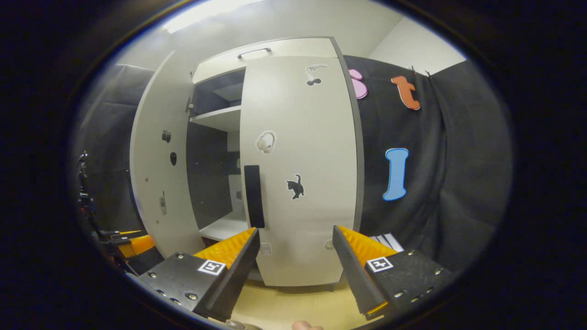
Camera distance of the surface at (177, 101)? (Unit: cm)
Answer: About 30.3 cm.
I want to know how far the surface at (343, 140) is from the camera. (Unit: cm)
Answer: About 29.7 cm.
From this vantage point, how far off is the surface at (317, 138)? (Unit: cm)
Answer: About 30.2 cm.
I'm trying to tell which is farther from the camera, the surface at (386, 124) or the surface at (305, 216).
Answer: The surface at (386, 124).
